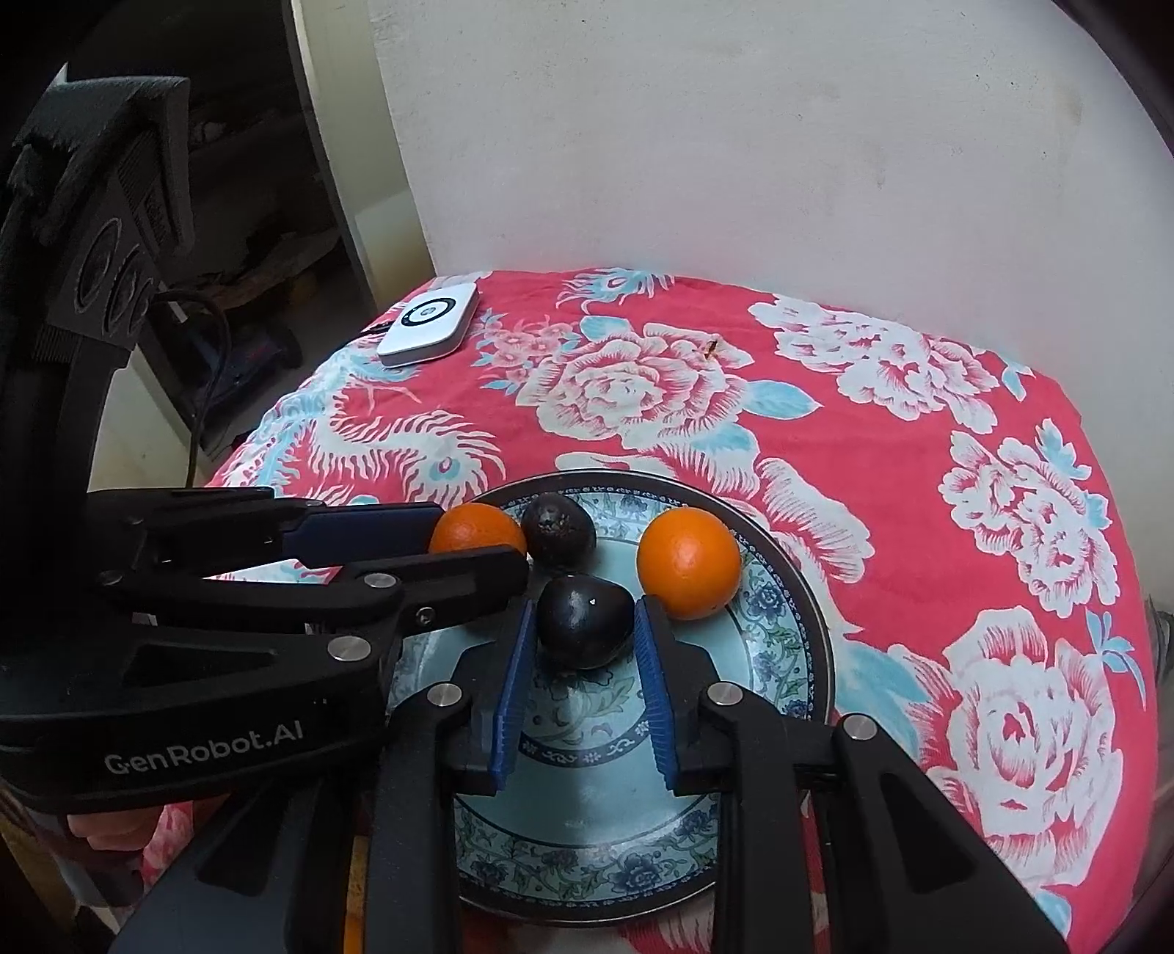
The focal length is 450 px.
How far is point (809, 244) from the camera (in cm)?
24.0
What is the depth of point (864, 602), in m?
0.130
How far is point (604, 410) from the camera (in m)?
0.213
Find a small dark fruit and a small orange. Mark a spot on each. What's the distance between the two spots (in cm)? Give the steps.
Small dark fruit: at (585, 621), depth ~ 11.6 cm
Small orange: at (687, 555), depth ~ 12.0 cm
Difference across the image ~ 3.3 cm
Depth difference = 12.0 - 11.6 = 0.4 cm
Straight-line distance = sqrt(difference across the image**2 + depth difference**2) = sqrt(3.3**2 + 0.4**2) = 3.3 cm
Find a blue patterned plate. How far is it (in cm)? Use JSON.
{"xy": [585, 836], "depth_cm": 9.3}
